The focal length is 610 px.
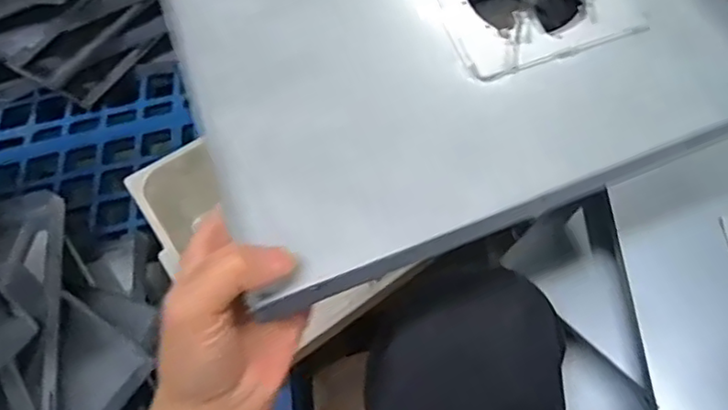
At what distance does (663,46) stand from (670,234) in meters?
0.197

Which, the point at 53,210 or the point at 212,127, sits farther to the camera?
the point at 53,210

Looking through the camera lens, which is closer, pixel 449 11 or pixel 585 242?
pixel 449 11

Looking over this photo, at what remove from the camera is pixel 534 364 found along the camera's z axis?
0.473 metres

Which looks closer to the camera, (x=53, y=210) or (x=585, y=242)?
(x=585, y=242)

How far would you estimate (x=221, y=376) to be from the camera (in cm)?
34.7

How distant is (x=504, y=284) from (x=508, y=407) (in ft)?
0.297

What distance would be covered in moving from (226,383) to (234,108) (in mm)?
154

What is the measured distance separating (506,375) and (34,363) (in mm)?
404

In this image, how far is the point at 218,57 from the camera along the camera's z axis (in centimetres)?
40.0

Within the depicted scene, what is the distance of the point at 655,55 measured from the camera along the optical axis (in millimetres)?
382

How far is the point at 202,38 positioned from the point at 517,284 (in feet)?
0.944

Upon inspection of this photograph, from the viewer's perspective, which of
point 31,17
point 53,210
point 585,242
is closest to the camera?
point 585,242

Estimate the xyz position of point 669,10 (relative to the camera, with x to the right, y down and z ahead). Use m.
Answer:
(0.207, -0.132, 0.375)

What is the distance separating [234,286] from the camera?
0.313 meters

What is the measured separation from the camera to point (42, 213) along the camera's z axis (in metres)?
0.657

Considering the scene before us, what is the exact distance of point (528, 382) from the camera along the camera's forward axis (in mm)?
469

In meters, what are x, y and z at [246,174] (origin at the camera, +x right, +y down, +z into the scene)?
(-0.063, -0.019, 0.370)

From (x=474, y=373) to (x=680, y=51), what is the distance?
278 mm

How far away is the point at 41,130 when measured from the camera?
996 millimetres

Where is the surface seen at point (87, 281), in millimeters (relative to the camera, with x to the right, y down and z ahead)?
(-291, 79, 763)

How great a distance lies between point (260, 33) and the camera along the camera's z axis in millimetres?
420

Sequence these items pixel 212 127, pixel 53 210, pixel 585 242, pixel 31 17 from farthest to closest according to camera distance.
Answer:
pixel 31 17, pixel 53 210, pixel 585 242, pixel 212 127
